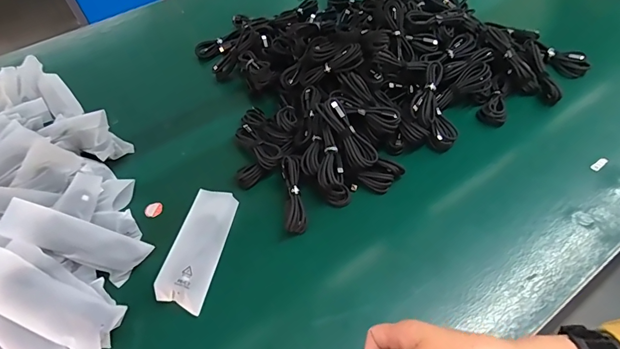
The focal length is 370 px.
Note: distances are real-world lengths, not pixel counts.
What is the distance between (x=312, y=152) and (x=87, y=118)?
1.144 ft

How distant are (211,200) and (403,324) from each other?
289mm

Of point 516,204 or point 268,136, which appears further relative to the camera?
point 268,136

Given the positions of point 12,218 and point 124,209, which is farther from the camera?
point 124,209

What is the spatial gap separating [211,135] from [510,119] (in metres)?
0.480

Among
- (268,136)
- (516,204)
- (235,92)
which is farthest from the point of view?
(235,92)

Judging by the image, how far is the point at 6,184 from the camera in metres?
0.470

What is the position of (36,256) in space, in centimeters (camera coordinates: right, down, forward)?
(-30.1, 9.0, 41.0)

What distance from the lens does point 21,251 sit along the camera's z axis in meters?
0.417

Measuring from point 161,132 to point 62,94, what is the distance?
0.196 meters

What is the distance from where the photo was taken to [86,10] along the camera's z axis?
1.894 metres

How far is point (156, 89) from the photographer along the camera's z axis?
70.3 cm

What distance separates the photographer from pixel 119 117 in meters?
0.652

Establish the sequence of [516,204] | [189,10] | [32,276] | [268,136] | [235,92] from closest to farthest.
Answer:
1. [32,276]
2. [516,204]
3. [268,136]
4. [235,92]
5. [189,10]

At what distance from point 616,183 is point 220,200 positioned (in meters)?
0.536

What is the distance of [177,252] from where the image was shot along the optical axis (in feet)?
1.460

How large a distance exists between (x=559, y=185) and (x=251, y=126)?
450mm

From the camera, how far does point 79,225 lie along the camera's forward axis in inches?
17.43

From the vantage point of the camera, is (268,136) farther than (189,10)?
No

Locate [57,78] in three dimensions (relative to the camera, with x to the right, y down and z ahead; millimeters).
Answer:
(-469, -179, 691)

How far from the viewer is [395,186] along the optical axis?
1.758 ft

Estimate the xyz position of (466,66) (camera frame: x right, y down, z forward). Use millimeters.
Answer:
(252, -175, 600)

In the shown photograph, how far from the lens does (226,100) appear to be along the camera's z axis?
67.8 centimetres
